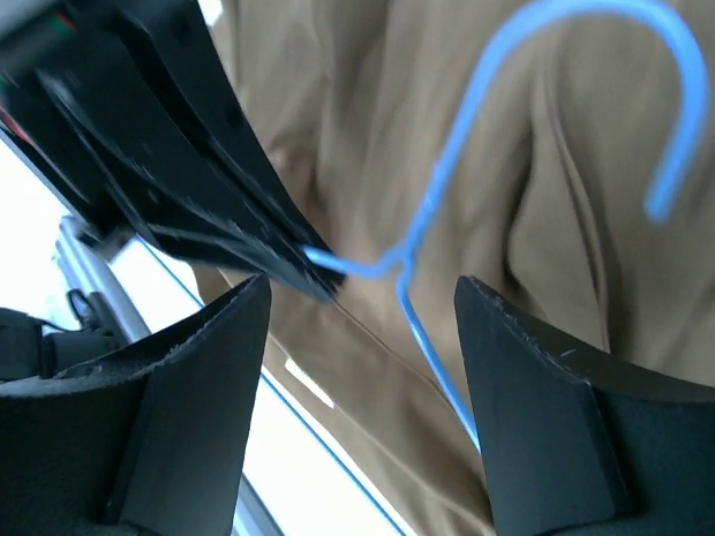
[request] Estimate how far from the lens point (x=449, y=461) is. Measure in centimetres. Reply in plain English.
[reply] The distance between the lens and point (x=449, y=461) is 24.0 cm.
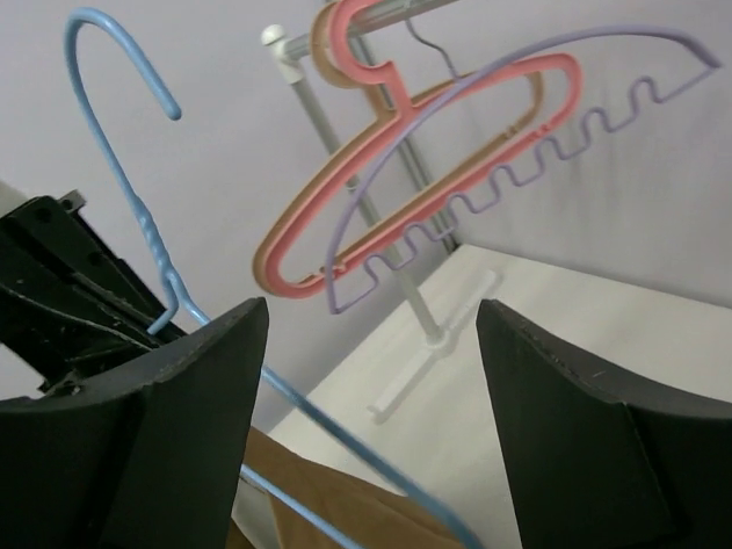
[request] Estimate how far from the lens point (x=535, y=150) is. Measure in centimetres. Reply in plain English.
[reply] The distance between the lens and point (x=535, y=150) is 67.1 cm.
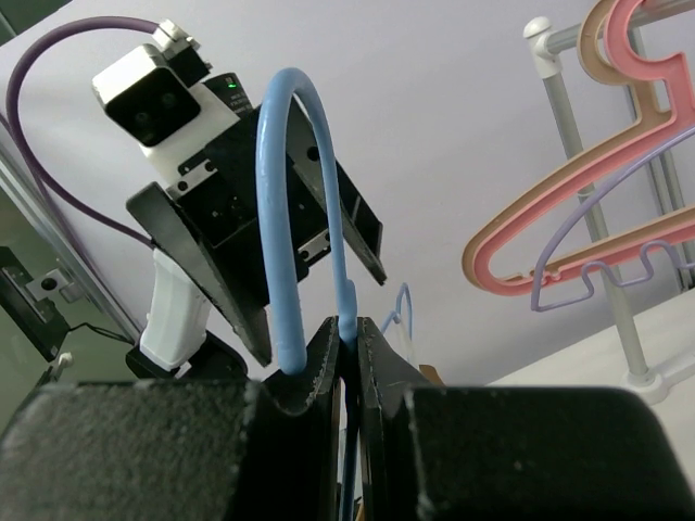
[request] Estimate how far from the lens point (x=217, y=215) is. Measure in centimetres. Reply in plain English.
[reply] The distance between the lens and point (x=217, y=215) is 24.9 cm.
